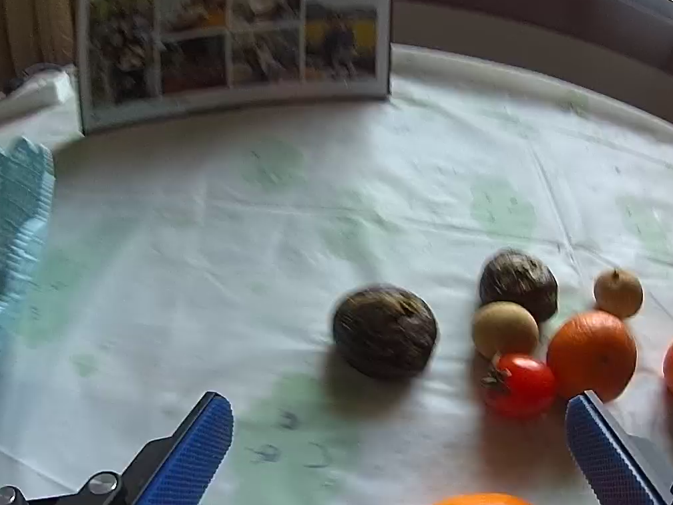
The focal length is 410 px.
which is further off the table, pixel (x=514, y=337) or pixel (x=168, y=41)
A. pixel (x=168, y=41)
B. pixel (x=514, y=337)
A
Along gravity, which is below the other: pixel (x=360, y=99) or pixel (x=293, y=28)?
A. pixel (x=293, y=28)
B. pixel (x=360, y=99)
B
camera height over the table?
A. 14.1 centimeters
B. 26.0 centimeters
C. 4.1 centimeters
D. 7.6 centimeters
A
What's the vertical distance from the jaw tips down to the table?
2.4 centimeters.
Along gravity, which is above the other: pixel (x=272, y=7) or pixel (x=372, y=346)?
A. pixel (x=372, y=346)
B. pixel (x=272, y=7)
B
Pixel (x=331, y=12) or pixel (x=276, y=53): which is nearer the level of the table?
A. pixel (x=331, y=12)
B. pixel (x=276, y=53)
B
